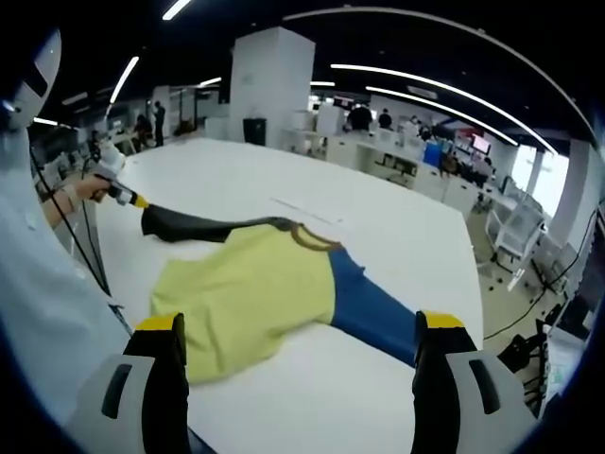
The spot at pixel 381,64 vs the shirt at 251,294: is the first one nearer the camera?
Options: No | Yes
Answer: No
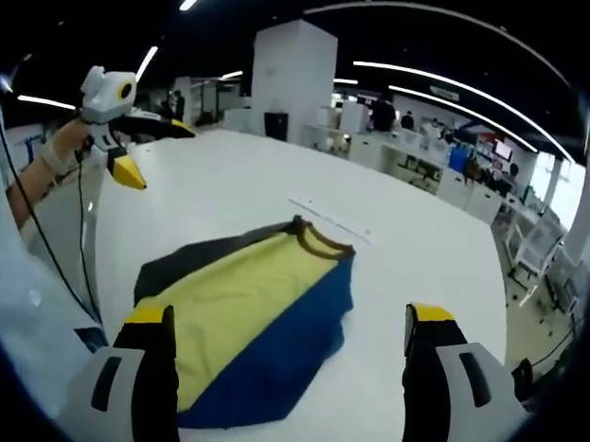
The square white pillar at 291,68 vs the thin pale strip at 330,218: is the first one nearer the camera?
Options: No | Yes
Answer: No
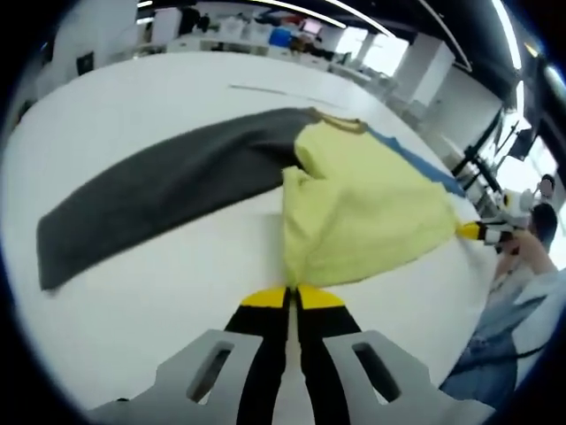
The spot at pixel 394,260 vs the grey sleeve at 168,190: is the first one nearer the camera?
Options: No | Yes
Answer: No
